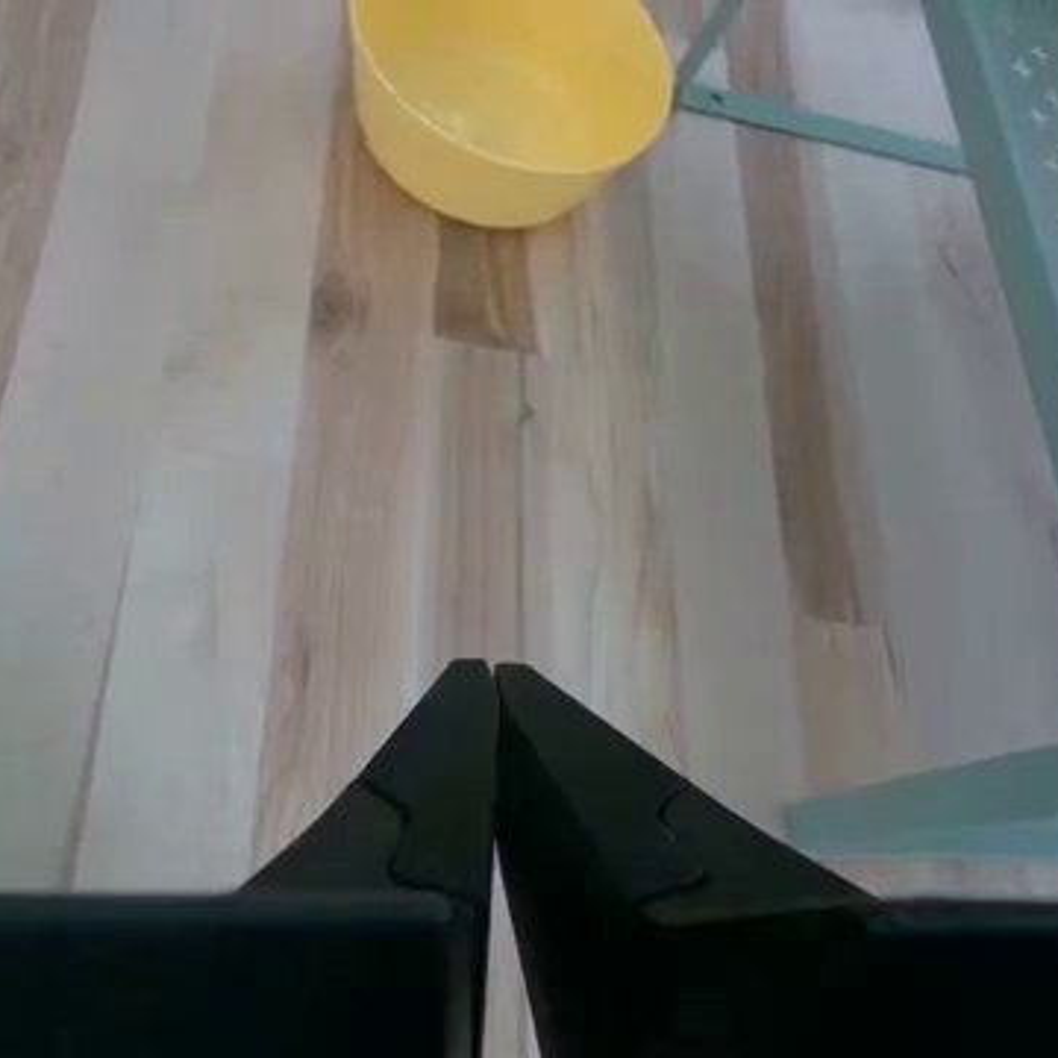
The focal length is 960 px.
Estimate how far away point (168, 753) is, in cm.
25.9
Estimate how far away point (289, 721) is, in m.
0.27
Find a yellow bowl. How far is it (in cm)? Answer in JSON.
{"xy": [509, 86], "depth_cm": 38.1}
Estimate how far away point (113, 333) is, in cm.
30.2
